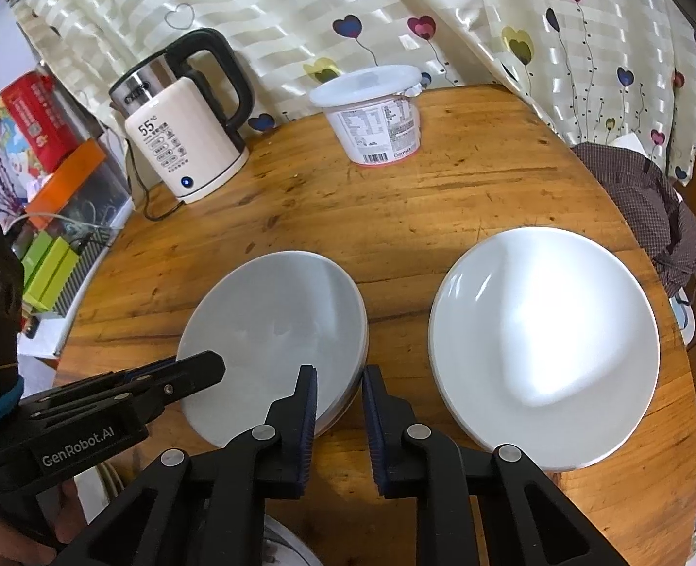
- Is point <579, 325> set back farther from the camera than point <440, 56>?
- No.
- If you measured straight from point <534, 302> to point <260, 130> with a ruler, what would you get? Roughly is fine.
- Roughly 53 centimeters.
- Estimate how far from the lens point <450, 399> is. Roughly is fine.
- Roughly 10 centimeters.
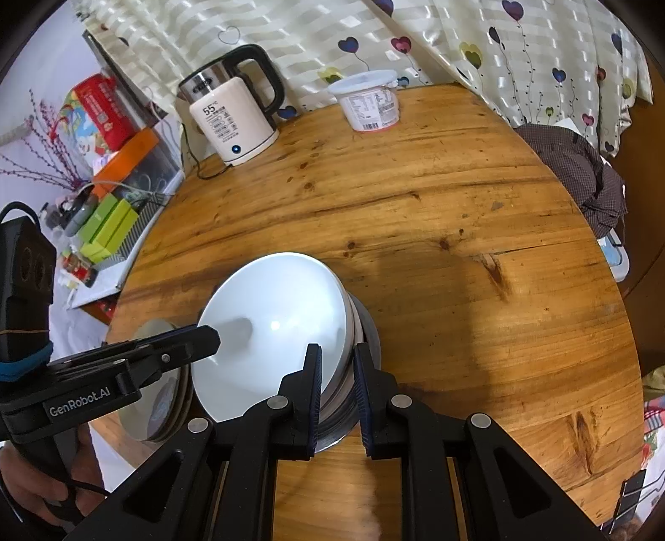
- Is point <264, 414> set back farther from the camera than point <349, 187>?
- No.
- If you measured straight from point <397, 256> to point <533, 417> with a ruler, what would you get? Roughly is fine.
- Roughly 18 centimeters.
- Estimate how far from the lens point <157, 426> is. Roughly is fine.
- Roughly 17 centimeters.
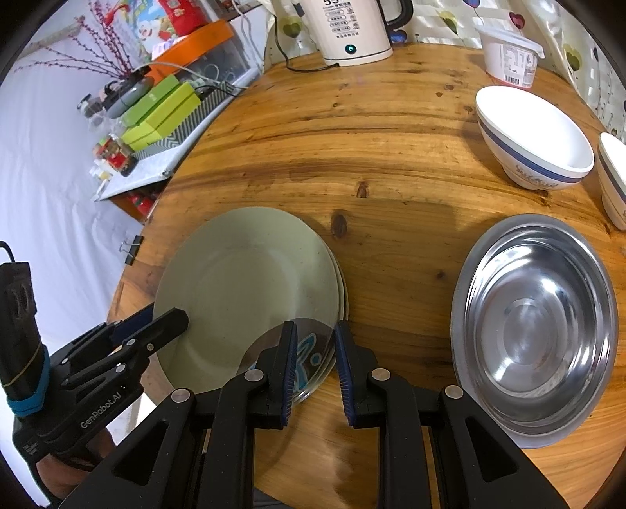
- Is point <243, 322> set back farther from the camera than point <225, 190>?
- No.
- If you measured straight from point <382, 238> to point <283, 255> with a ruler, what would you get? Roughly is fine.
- Roughly 7 centimeters.
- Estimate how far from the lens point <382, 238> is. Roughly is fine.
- Roughly 17 centimeters.
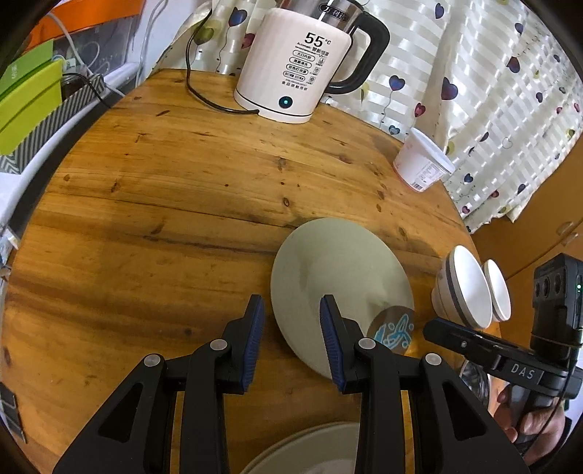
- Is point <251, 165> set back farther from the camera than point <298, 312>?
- Yes.
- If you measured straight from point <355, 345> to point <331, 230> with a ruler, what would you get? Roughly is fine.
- Roughly 14 centimeters.
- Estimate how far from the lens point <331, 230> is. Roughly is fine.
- Roughly 21 centimeters.
